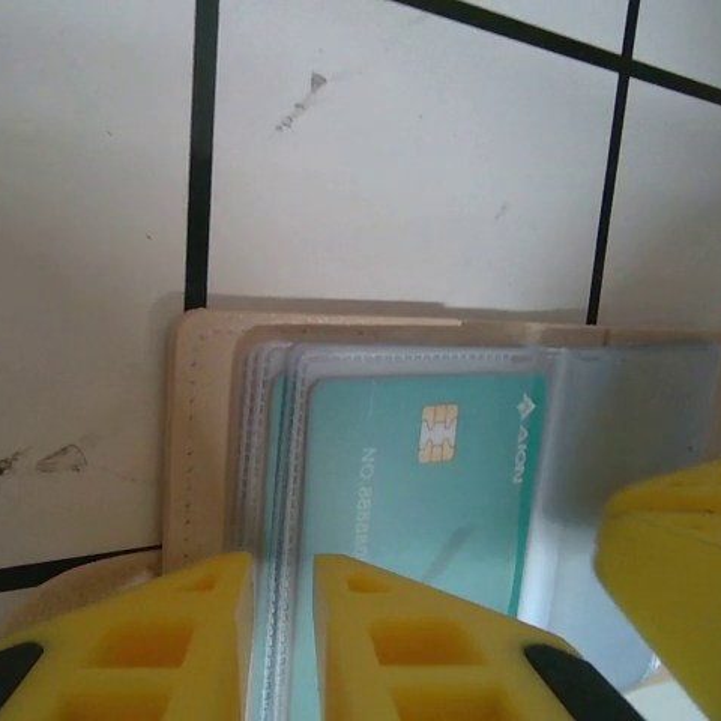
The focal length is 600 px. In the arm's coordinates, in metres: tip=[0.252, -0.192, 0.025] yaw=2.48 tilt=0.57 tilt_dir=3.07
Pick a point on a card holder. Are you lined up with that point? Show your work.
Card holder: pixel (196, 451)
Spot straight below the gripper: (256, 554)
Error right in the image ≈ -0.008 m
Error up in the image ≈ 0.019 m
Image right, in the arm's axes = (cos(yaw), sin(yaw)) = (cos(2.48), sin(2.48)) = (-0.789, 0.614)
Image up, in the arm's axes = (-sin(yaw), cos(yaw)) = (-0.614, -0.789)
Move = error right × image right + error up × image up = -0.008 × (-0.789, 0.614) + 0.019 × (-0.614, -0.789) = (-0.005, -0.020) m
Target = tip + move = (0.252, -0.192) + (-0.005, -0.020) = (0.247, -0.212) m
Distance to move = √((-0.005)² + (-0.020)²) = 0.021 m
Lined up (within 0.02 m)? 0.021 ≥ 0.02, so no
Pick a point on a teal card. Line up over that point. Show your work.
Teal card: pixel (428, 481)
Spot straight below the gripper: (256, 554)
Error right in the image ≈ 0.035 m
Error up in the image ≈ 0.008 m
Image right, in the arm's axes = (cos(yaw), sin(yaw)) = (cos(2.48), sin(2.48)) = (-0.789, 0.614)
Image up, in the arm's axes = (-sin(yaw), cos(yaw)) = (-0.614, -0.789)
Move = error right × image right + error up × image up = 0.035 × (-0.789, 0.614) + 0.008 × (-0.614, -0.789) = (-0.033, 0.015) m
Target = tip + move = (0.252, -0.192) + (-0.033, 0.015) = (0.219, -0.177) m
Distance to move = √((-0.033)² + 0.015²) = 0.036 m
Already lined up (within 0.02 m)? 0.036 ≥ 0.02, so no
